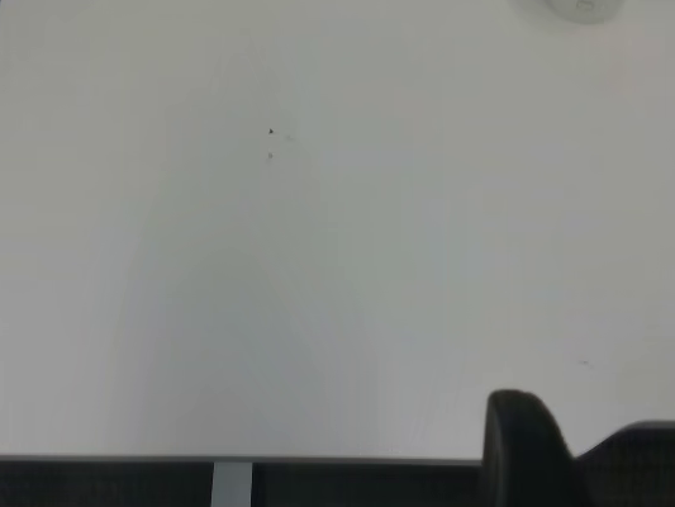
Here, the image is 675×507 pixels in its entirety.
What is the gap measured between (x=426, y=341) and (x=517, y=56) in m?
0.24

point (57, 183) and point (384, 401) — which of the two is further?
point (57, 183)

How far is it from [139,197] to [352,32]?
0.21 m

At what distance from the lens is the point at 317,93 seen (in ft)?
1.89

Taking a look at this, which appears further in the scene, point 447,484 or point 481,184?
point 447,484

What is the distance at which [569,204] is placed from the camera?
539mm

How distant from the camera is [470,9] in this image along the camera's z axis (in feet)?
2.02

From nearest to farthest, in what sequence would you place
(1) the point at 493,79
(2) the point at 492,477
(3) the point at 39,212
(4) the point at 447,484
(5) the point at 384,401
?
1. (2) the point at 492,477
2. (5) the point at 384,401
3. (3) the point at 39,212
4. (1) the point at 493,79
5. (4) the point at 447,484

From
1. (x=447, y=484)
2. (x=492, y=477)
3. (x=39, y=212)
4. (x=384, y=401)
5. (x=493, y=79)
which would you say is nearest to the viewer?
(x=492, y=477)

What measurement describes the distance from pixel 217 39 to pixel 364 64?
114mm

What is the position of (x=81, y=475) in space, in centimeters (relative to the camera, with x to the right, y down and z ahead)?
(-42.4, 36.9, 128.3)

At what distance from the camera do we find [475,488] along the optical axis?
4.208 ft

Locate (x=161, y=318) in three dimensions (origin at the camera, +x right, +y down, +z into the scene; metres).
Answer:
(-0.113, 0.042, 0.496)

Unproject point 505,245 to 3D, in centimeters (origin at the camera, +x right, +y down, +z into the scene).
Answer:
(11.3, -0.5, 52.4)

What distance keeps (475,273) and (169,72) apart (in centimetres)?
27.2

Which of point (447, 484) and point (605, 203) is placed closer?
point (605, 203)

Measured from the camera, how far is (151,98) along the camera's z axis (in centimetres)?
57.3

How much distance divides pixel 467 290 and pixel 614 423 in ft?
0.39

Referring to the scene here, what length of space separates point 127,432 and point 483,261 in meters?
0.25

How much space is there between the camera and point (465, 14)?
0.61 meters

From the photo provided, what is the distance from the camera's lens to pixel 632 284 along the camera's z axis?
51.2 cm

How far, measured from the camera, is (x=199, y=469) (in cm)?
128.8

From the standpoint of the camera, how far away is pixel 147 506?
1263mm
